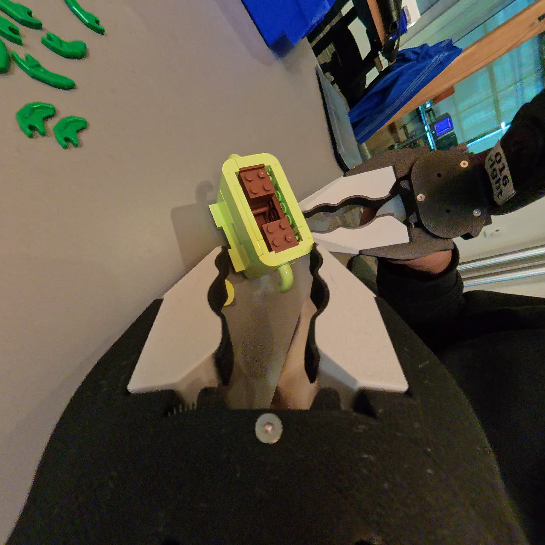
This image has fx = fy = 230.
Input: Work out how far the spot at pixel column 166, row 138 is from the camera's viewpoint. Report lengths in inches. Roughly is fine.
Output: 6
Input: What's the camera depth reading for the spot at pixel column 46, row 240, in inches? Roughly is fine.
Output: 4
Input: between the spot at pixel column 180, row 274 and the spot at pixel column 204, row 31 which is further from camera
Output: spot at pixel column 204, row 31
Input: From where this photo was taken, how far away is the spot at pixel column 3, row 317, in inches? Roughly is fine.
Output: 3
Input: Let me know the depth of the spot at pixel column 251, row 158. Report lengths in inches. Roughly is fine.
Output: 5
